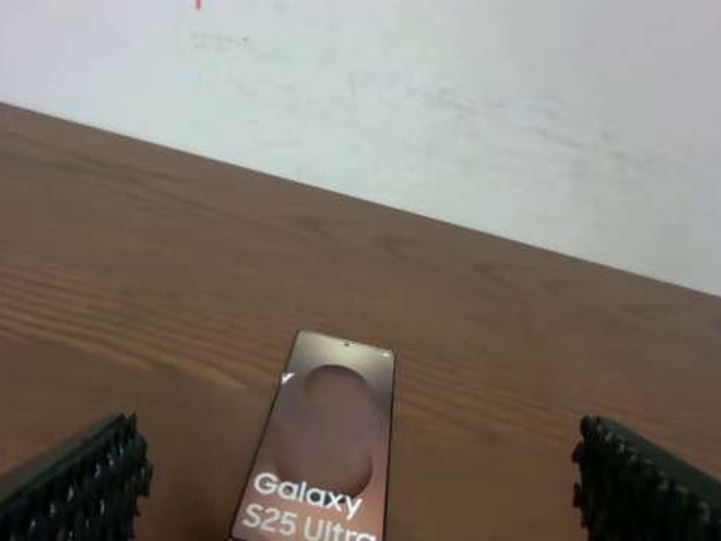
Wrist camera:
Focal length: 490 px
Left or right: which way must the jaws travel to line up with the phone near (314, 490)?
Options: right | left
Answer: left
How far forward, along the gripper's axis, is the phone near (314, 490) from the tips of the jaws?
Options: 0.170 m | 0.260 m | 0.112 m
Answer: 0.112 m
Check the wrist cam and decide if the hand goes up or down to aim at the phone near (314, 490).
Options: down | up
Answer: down
